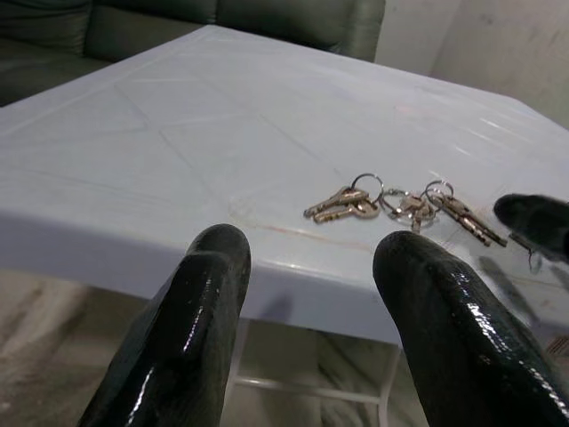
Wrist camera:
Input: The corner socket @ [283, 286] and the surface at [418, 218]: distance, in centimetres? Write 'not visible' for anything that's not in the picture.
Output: not visible
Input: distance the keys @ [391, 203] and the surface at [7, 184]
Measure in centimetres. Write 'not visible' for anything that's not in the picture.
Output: ~23.4 cm
